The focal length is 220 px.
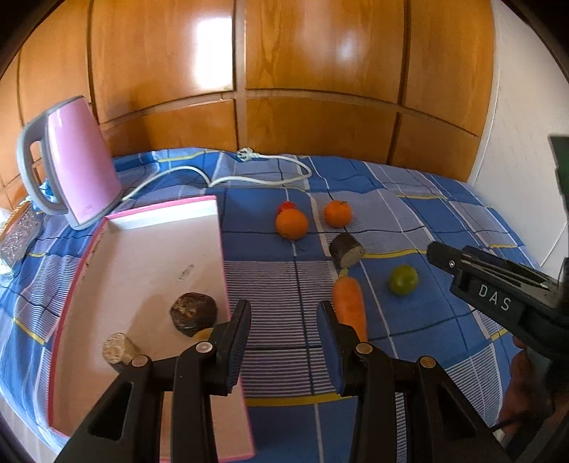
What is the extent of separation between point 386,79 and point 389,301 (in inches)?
18.88

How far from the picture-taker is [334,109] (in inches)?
15.89

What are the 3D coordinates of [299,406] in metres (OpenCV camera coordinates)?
(0.012, 0.116, 0.129)

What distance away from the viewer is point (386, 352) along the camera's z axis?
16.1 centimetres

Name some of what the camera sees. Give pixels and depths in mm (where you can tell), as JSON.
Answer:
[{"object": "wooden panelled wall", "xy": [320, 107], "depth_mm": 400}, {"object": "pink-rimmed white tray", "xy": [142, 249], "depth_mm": 237}, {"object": "short beige-ended cylinder", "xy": [119, 351], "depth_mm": 121}, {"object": "pink kettle", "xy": [82, 167]}, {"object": "small red tomato", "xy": [286, 206], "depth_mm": 281}, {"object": "carrot", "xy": [350, 306], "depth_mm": 174}]

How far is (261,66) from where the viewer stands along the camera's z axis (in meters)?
0.326

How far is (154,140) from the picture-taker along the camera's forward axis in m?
0.400

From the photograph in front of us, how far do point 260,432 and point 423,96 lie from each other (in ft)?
2.215

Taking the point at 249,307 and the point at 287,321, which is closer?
the point at 249,307

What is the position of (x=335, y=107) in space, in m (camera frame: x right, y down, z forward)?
(0.117, -0.310, 0.401)

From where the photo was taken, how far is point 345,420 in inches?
4.69

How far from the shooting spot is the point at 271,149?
0.461 m

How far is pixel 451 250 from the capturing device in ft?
0.399

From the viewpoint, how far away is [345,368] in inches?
2.74

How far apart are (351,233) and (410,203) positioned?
17.0 cm

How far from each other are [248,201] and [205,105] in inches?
10.53

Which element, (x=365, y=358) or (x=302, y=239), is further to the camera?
(x=302, y=239)

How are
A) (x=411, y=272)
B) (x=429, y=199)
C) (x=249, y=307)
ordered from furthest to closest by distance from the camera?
(x=429, y=199), (x=411, y=272), (x=249, y=307)
